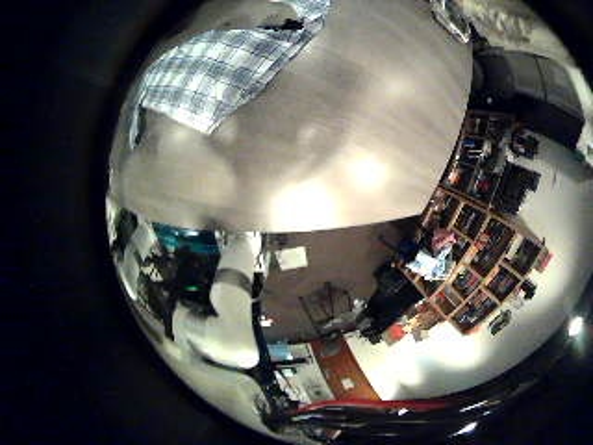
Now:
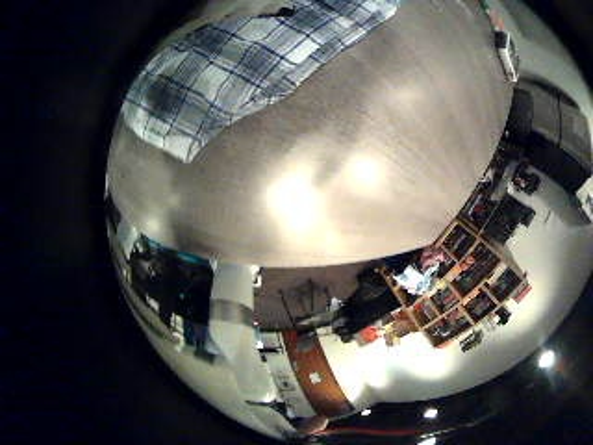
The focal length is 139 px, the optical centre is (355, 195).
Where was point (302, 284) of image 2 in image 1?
[321, 288]
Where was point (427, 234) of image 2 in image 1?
[408, 200]
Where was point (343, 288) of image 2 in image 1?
[363, 288]
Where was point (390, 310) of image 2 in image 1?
[413, 303]
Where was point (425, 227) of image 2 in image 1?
[401, 191]
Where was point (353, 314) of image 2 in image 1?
[376, 313]
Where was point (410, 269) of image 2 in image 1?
[422, 255]
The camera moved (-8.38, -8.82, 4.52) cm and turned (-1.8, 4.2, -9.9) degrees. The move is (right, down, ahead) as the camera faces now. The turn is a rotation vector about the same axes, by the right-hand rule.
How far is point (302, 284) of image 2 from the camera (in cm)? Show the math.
In image 1: (321, 288)
Lens distortion: too large to triangulate
Depth by eye ≈ 156.1 cm
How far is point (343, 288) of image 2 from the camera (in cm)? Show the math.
In image 1: (363, 288)
Lens distortion: too large to triangulate
Depth by eye ≈ 204.6 cm
